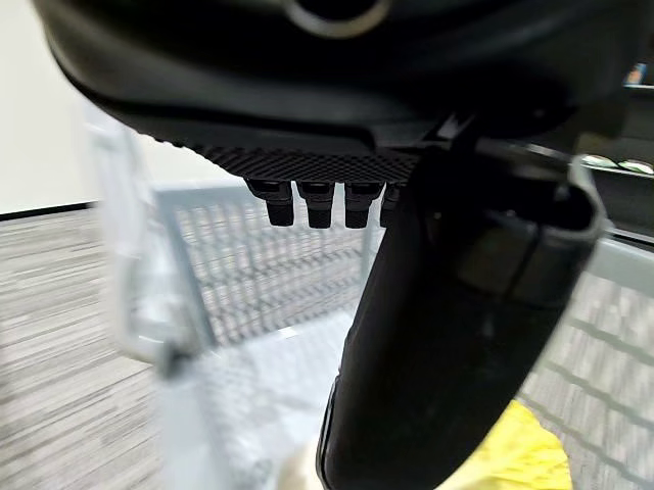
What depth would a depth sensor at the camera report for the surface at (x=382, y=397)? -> 6.8 centimeters.
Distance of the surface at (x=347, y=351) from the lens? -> 7.5 centimeters.
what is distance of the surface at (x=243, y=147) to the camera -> 6.8 centimeters.
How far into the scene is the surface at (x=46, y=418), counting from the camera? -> 73.3 centimeters.
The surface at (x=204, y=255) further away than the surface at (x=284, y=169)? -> Yes.
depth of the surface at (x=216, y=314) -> 35.3 centimeters.
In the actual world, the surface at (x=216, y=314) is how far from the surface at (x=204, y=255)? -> 7.1 centimeters.
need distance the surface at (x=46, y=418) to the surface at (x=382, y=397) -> 103.4 centimeters.
